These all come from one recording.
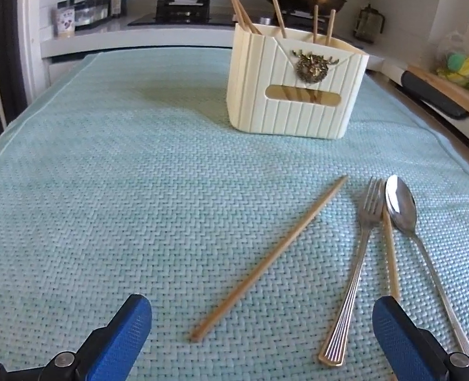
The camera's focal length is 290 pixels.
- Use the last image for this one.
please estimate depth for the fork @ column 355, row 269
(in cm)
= 20.2
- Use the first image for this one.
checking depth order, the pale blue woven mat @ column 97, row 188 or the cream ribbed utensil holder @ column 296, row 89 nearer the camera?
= pale blue woven mat
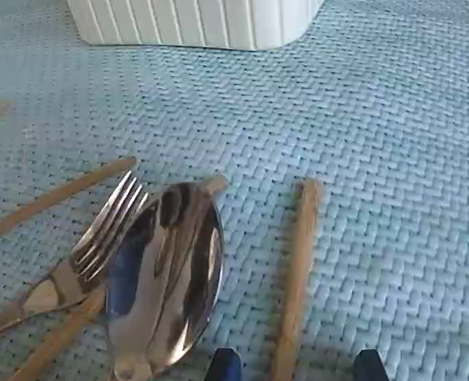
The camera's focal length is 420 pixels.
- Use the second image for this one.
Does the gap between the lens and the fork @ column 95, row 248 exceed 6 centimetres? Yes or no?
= yes
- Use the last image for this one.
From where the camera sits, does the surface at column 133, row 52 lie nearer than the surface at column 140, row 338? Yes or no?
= no
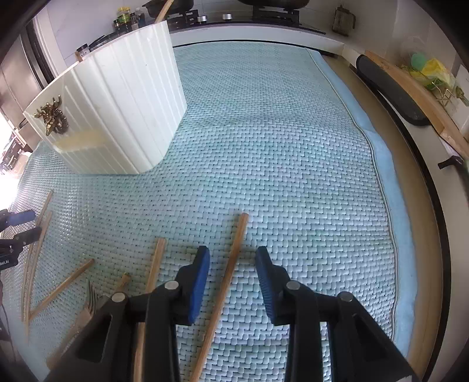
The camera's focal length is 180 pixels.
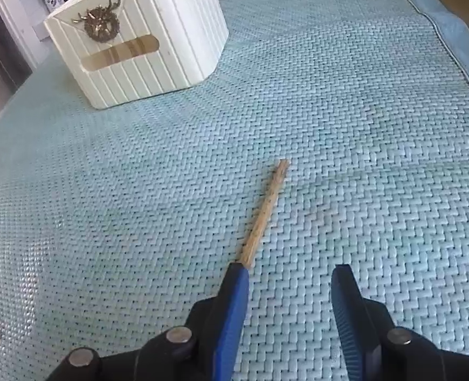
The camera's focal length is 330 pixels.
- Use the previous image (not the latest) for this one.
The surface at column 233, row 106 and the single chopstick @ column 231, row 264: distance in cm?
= 18.8
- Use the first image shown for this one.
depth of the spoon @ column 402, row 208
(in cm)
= 25.4
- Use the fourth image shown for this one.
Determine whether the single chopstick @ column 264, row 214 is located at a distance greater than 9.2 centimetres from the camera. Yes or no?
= yes
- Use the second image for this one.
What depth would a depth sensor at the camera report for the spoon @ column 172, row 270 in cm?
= 12.5
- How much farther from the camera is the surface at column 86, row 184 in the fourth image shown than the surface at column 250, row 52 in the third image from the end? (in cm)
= 3.7
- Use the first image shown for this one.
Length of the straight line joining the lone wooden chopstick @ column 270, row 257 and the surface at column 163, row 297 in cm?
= 8.0
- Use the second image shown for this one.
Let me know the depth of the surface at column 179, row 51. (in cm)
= 24.0
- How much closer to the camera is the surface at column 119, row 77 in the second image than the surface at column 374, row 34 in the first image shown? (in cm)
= 84.6
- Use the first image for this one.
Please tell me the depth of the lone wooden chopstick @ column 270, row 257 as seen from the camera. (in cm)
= 20.5
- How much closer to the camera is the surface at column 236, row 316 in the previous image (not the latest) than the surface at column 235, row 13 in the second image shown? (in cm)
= 10.0
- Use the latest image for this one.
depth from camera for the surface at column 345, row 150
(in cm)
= 20.4
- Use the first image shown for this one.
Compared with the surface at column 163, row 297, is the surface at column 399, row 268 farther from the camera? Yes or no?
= yes
